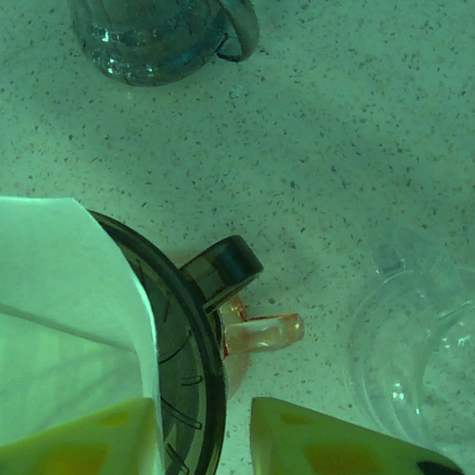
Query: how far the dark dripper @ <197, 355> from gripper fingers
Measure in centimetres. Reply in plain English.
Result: Straight-line range from the fingertips to the dark dripper @ <197, 355>: 2.0 centimetres.
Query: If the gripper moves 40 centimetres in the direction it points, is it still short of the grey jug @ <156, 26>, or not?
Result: no
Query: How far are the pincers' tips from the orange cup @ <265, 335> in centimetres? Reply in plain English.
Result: The Euclidean distance from the gripper fingertips to the orange cup @ <265, 335> is 11.2 centimetres.
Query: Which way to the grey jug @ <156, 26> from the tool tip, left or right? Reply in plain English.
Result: Relative to my fingers, the grey jug @ <156, 26> is on my left.
